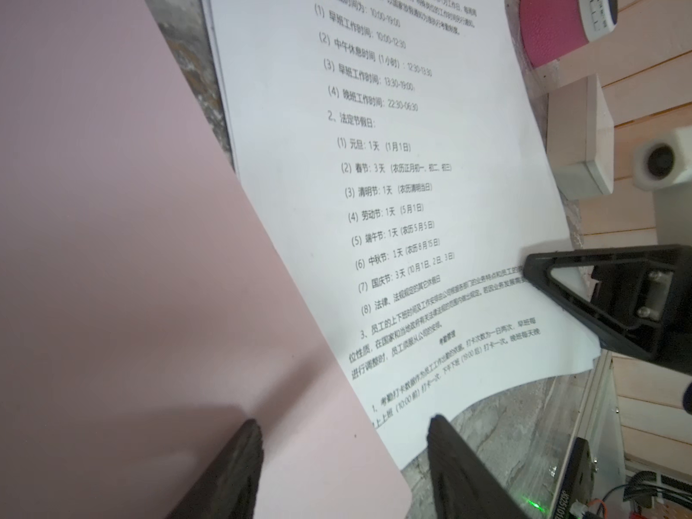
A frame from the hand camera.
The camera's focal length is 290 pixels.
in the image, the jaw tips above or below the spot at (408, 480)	Above.
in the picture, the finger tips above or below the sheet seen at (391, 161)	Below.
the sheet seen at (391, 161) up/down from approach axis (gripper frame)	6.7 centimetres up.
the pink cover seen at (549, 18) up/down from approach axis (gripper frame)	15.4 centimetres up.
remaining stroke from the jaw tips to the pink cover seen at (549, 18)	24.5 centimetres.
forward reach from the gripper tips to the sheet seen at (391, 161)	9.0 centimetres.
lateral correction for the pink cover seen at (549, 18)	Right.
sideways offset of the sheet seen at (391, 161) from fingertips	2.6 centimetres right.
